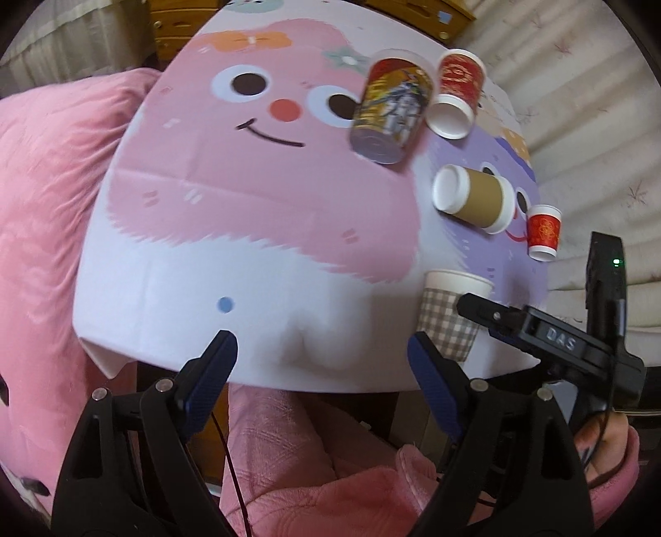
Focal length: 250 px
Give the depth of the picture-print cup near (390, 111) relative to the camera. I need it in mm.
Approximately 197 millimeters.
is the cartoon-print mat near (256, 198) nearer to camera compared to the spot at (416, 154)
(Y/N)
Y
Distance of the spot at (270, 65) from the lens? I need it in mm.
Around 240 millimeters.
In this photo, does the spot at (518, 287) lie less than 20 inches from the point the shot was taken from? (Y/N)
Y
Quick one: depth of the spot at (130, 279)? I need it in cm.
Looks like 17.2 centimeters.
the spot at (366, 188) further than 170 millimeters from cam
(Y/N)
Y
